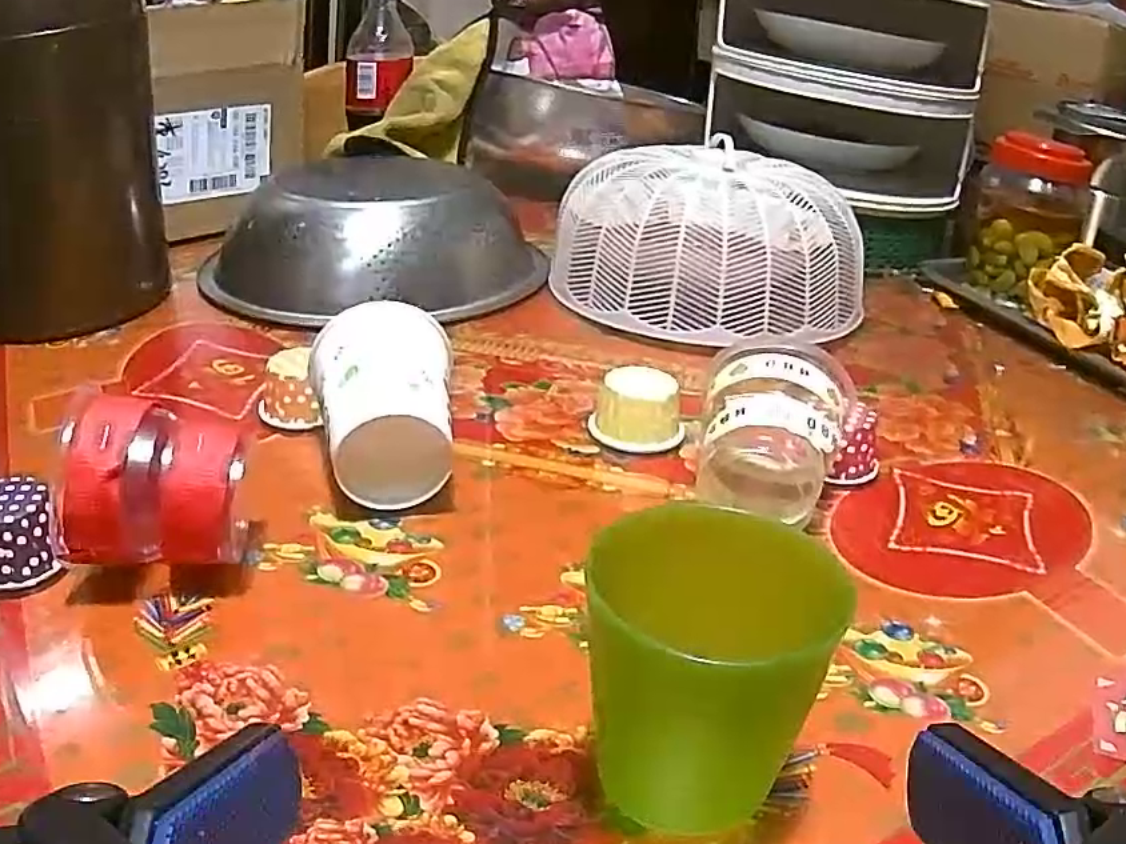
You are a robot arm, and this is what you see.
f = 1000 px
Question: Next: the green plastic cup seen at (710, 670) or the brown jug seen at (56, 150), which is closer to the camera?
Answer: The green plastic cup is closer to the camera.

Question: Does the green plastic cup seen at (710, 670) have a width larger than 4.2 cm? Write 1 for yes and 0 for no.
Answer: 1

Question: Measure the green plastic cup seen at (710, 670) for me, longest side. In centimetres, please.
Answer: Estimated 10.0 cm.

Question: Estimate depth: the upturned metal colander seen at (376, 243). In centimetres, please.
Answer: 61.6 cm or so.

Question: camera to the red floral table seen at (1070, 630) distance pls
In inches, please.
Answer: I'd estimate 15.7 in.

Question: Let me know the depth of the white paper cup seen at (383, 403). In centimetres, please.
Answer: Approximately 40.2 cm.

